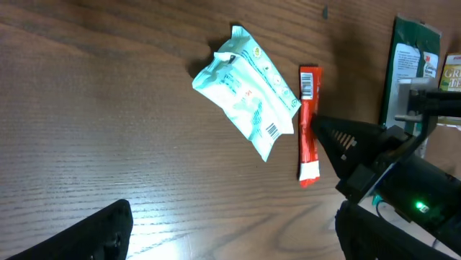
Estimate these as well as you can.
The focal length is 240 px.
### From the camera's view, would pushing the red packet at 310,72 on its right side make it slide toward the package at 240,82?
yes

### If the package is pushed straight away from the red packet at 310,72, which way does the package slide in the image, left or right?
left

